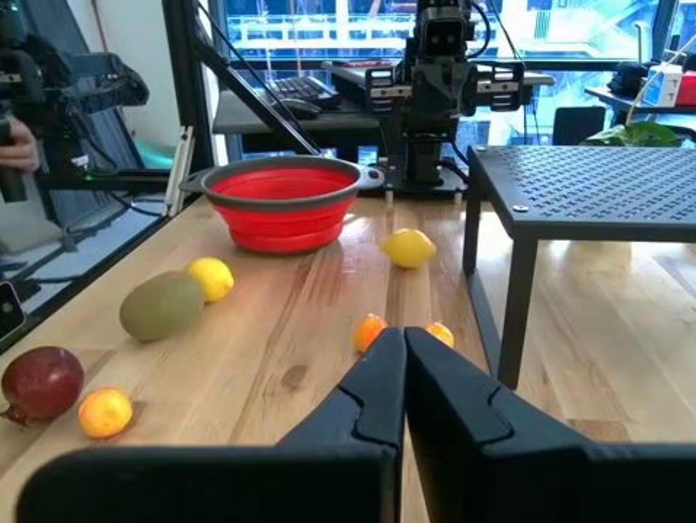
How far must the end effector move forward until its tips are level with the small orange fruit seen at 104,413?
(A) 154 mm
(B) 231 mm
(A)
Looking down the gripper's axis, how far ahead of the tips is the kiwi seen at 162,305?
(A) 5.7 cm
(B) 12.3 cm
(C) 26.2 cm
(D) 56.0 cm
(C)
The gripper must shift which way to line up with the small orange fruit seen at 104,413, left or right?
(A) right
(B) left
(B)
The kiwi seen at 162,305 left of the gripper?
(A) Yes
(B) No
(A)
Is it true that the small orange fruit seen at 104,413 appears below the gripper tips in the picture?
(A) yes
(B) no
(A)
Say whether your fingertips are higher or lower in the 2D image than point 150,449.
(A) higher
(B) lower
(A)
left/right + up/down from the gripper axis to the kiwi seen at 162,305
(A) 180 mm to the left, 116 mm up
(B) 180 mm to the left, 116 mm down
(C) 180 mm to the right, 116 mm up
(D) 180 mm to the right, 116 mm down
(B)
